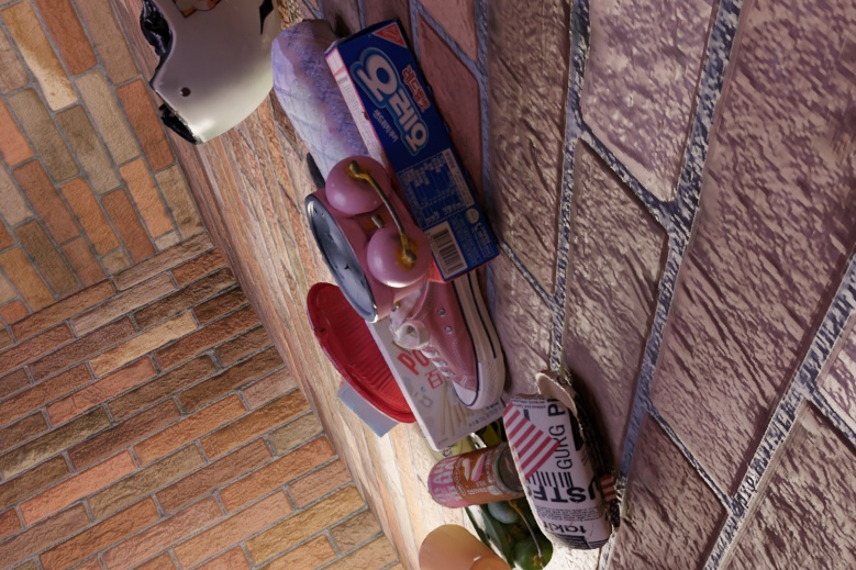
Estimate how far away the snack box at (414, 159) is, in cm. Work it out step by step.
Endpoints: (359, 31), (473, 269)
Physical span ≈ 21.3 cm
Span in the image = sqrt((473 - 359)^2 + (269 - 31)^2) = 264 px
Focal length ≈ 1010 px
Depth = focal length * physical span / span in the image = 1010 * 21.3 / 264 = 81.5 cm
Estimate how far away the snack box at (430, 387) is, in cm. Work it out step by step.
Endpoints: (387, 317), (461, 439)
Physical span ≈ 14.8 cm
Span in the image = sqrt((461 - 387)^2 + (439 - 317)^2) = 143 px
Depth = focal length * physical span / span in the image = 1010 * 14.8 / 143 = 104.5 cm
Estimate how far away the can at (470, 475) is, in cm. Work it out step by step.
Endpoints: (429, 492), (516, 469)
Physical span ≈ 9.5 cm
Span in the image = sqrt((516 - 429)^2 + (492 - 469)^2) = 90 px
Depth = focal length * physical span / span in the image = 1010 * 9.5 / 90 = 106.6 cm
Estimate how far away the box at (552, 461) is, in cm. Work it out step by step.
Endpoints: (536, 374), (608, 539)
Physical span ≈ 14.8 cm
Span in the image = sqrt((608 - 536)^2 + (539 - 374)^2) = 180 px
Depth = focal length * physical span / span in the image = 1010 * 14.8 / 180 = 83.0 cm
